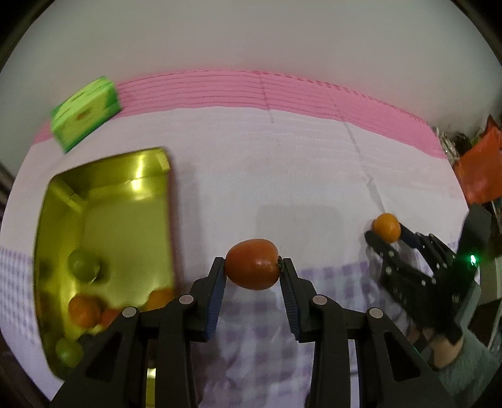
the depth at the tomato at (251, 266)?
0.103 metres
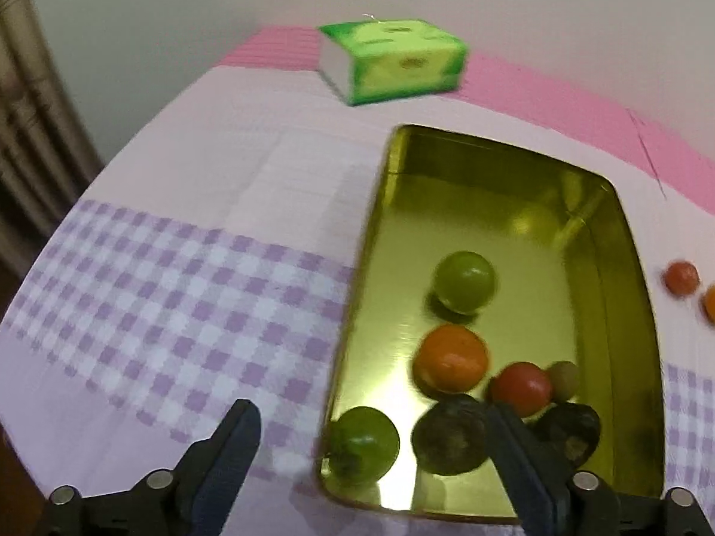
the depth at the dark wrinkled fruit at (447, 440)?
0.163 metres
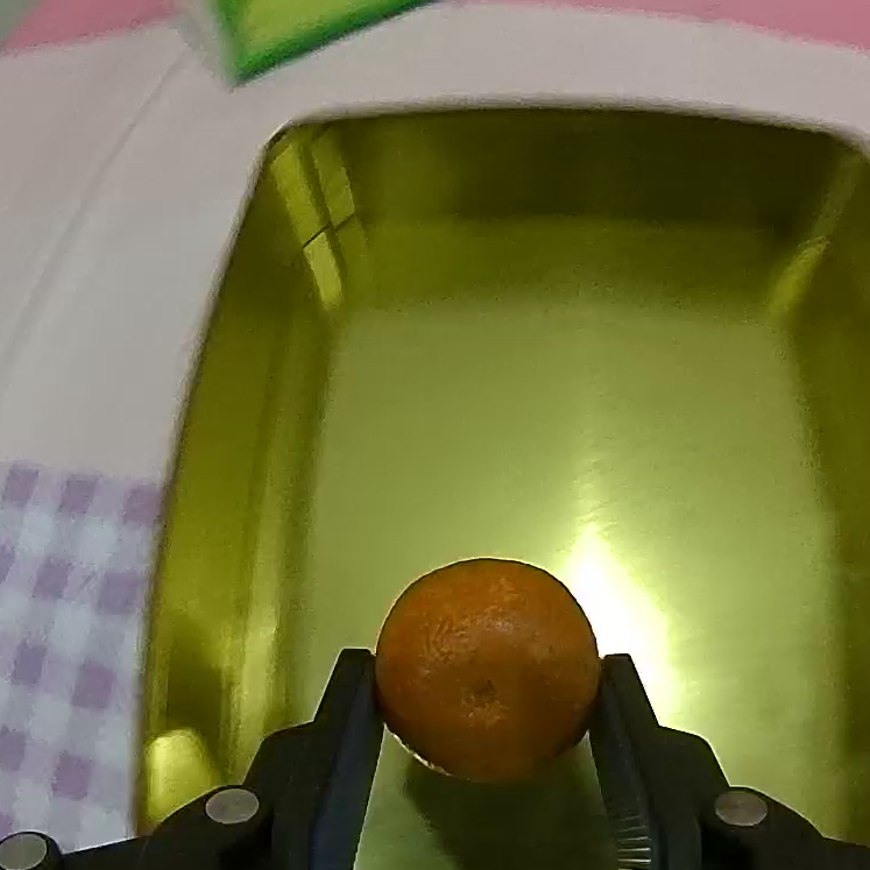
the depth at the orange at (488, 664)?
0.101 metres
